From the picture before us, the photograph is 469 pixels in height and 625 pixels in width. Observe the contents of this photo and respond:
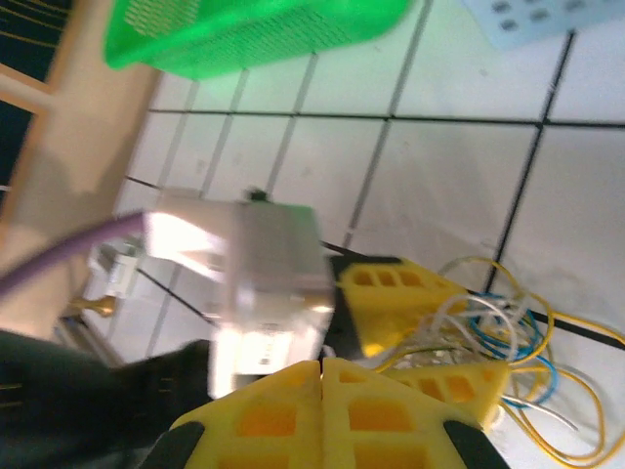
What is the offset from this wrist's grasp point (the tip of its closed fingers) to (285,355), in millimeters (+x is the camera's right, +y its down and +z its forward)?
(-10, 0, 19)

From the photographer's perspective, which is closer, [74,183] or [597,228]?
[597,228]

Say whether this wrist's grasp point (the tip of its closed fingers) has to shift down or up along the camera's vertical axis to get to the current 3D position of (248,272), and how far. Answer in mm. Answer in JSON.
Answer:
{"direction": "up", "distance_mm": 26}

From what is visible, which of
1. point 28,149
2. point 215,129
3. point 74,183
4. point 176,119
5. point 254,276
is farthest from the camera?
point 74,183

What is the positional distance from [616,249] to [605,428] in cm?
7.8

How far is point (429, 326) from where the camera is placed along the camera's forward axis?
0.591ft

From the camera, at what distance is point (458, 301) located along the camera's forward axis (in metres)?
0.18

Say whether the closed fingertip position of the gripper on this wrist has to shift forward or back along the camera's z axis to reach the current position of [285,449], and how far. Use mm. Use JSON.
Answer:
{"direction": "back", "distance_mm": 35}

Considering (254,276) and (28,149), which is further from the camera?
(28,149)

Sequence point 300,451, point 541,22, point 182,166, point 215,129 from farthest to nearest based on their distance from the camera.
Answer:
point 182,166, point 215,129, point 541,22, point 300,451

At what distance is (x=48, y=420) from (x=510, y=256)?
20.9cm

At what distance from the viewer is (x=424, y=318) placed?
0.589 feet

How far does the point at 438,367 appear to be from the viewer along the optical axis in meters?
0.14

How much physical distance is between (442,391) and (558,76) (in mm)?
181

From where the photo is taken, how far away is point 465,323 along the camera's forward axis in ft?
0.61

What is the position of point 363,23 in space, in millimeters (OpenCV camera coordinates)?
(37, -153, 274)

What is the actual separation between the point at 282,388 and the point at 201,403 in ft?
0.32

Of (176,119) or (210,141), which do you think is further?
(176,119)

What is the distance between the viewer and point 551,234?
19.3 cm

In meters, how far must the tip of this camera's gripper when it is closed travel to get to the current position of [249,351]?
0.03

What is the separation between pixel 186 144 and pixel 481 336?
39.0 cm

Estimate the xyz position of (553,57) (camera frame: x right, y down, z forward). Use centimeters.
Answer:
(13.3, -10.0, 21.1)

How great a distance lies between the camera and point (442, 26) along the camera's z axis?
0.26 meters

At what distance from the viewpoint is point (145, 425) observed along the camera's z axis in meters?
0.15

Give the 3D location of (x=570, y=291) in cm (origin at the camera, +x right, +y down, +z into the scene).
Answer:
(12.3, 2.5, 18.2)

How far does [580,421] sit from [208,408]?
0.584ft

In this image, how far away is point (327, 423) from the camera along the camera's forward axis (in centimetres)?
6.3
